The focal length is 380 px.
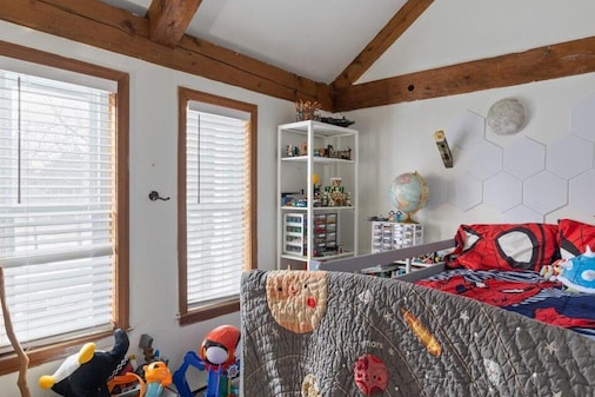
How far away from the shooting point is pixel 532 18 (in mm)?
2536

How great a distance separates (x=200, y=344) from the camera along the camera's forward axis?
266cm

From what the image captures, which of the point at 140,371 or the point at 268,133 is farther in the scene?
the point at 268,133

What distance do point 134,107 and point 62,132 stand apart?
41cm

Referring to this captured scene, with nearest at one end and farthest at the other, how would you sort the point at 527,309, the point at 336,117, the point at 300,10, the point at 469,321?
the point at 469,321, the point at 527,309, the point at 300,10, the point at 336,117

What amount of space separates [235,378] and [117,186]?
1.36 metres

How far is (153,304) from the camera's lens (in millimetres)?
2413

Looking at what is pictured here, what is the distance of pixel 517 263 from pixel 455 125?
1.19 meters

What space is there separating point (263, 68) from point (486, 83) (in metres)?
1.72

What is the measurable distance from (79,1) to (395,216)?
2510 millimetres

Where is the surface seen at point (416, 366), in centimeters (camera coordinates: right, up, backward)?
(23, -32, -71)

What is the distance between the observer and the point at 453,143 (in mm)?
2895

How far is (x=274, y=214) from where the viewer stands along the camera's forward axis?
125 inches

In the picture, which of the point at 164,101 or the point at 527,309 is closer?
the point at 527,309

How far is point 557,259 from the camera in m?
2.12

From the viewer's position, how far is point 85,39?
84.1 inches

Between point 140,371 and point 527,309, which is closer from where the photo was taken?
point 527,309

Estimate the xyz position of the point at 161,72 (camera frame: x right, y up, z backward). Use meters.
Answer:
(-0.85, 0.79, -2.46)

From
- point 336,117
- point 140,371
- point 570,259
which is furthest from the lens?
point 336,117

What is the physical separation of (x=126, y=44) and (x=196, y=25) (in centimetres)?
49

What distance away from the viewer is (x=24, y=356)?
180 centimetres

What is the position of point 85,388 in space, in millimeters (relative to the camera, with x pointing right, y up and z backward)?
(-1007, -905, -1882)

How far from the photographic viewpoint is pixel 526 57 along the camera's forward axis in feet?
8.37
